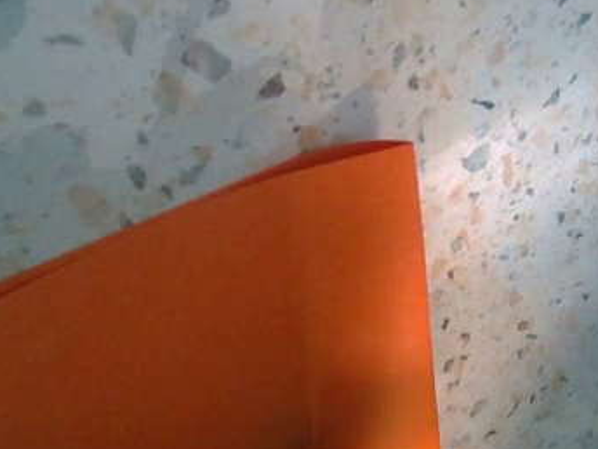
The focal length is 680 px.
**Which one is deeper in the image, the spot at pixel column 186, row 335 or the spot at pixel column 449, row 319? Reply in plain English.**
The spot at pixel column 449, row 319 is deeper.

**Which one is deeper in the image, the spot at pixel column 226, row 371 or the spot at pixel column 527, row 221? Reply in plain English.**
The spot at pixel column 527, row 221 is deeper.

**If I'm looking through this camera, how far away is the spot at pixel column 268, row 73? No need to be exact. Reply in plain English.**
Maybe 7 centimetres.

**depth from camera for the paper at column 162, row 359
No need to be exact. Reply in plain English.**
7 centimetres.

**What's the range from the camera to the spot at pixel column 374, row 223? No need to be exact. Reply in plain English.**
Roughly 8 centimetres.

